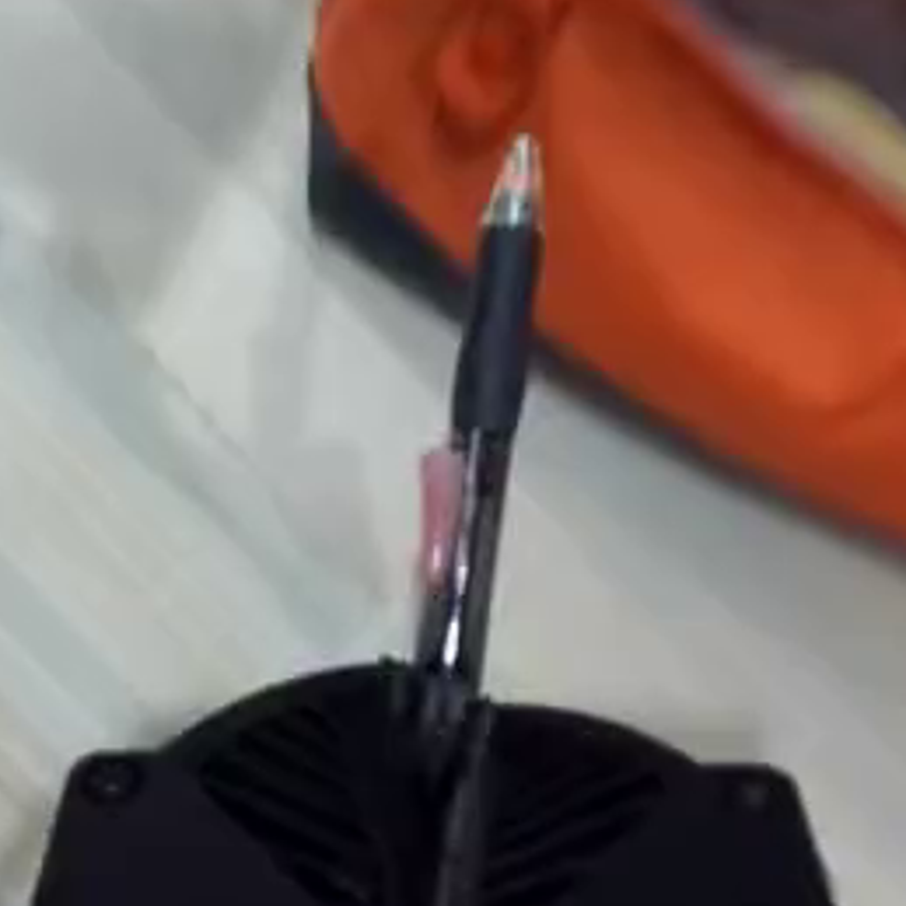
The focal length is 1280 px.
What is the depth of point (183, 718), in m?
0.33
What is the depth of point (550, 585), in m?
0.34
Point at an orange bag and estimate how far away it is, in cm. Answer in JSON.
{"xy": [750, 295], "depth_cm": 28.2}
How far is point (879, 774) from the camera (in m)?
0.34
